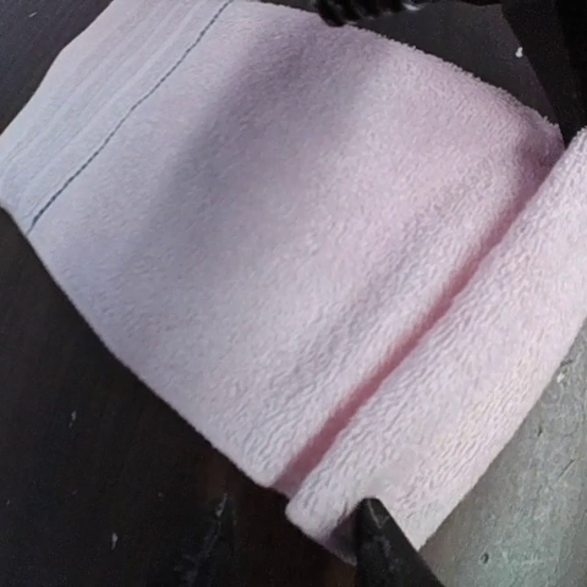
**Question:** How far must I push the gripper forward so the fingertips line up with the pink towel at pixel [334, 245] in inches?
**Answer:** Still 2.1 in.

**Question:** Does pointing the jaws straight at the pink towel require an upward or a downward shift in the gripper camera image?
**Answer:** Up, in its own frame.

**Question:** What left-right shift would put the TCP in line with the pink towel in inches?
**Answer:** 0.4 in right to line up with the pink towel.

